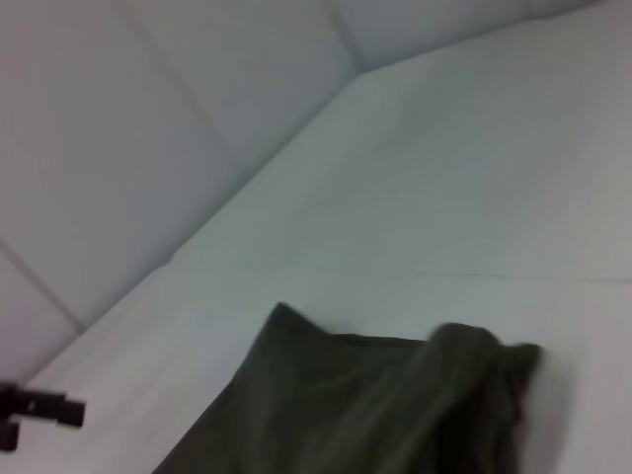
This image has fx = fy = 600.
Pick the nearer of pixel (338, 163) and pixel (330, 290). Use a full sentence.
Out of pixel (338, 163) and pixel (330, 290), closest to the camera is pixel (330, 290).

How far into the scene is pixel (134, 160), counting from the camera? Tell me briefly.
The image puts pixel (134, 160) at a depth of 90.5 cm.

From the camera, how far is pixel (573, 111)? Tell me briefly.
Pixel (573, 111) appears at a camera distance of 68.9 cm.

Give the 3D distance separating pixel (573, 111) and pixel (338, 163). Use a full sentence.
Measured point to point, pixel (573, 111) and pixel (338, 163) are 33.8 cm apart.

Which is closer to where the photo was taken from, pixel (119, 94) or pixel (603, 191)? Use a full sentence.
Between pixel (119, 94) and pixel (603, 191), the one that comes first in depth is pixel (603, 191).

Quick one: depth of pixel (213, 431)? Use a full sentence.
The distance between the camera and pixel (213, 431) comes out to 50.2 cm.

